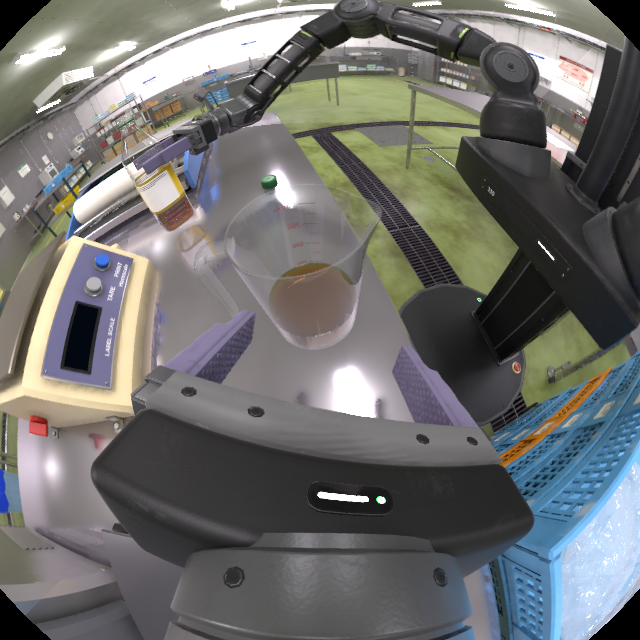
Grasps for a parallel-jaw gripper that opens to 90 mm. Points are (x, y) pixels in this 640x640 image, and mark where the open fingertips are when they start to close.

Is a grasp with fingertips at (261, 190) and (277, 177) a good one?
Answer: Yes

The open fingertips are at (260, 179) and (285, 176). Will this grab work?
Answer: No

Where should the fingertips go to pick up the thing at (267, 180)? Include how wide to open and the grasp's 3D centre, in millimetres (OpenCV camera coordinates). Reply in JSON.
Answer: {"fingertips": [[256, 188], [282, 180]], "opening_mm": 57, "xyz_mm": [-108, -290, 478]}

